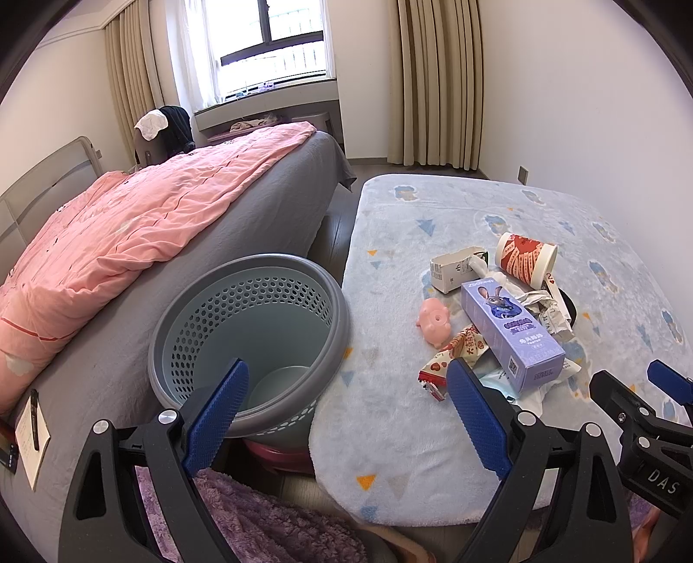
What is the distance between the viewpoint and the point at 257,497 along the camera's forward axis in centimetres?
25.5

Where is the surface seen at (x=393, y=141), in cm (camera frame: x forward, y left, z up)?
(171.7, -33.4, 113.5)

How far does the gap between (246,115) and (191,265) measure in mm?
2243

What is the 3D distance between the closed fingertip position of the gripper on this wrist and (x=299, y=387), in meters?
0.114

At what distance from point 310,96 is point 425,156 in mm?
1067

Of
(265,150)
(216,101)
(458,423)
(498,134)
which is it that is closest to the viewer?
(458,423)

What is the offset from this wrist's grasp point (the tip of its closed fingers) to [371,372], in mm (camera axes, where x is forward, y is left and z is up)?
(123, -24, -40)

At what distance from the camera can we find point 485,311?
0.234 metres

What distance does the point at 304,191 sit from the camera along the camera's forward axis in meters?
0.774

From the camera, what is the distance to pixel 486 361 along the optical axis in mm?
245

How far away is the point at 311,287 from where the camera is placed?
369 millimetres

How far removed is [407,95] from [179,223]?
1726 mm

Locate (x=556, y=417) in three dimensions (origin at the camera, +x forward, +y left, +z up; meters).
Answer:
(0.185, -0.209, -0.123)

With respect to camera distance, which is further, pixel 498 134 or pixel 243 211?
pixel 498 134

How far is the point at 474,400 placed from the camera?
0.084m

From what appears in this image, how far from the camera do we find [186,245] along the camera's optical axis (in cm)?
41.7

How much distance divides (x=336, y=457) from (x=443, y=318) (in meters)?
0.168

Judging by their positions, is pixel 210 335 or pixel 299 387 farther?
pixel 210 335

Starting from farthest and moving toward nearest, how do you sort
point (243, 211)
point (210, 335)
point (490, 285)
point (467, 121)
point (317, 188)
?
point (467, 121) → point (317, 188) → point (243, 211) → point (210, 335) → point (490, 285)

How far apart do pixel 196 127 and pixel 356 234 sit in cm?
262.1

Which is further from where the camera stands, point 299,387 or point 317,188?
point 317,188

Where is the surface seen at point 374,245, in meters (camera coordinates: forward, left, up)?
(0.403, -0.040, 0.076)

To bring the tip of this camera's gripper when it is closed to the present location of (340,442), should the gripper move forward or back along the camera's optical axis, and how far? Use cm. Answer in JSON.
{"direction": "forward", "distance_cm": 7.4}

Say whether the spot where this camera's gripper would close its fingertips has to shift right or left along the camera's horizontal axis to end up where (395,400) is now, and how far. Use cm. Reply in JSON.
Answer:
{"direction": "right", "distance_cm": 4.4}

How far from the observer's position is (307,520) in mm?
276

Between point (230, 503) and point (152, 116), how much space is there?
2.080 meters

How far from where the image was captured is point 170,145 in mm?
1381
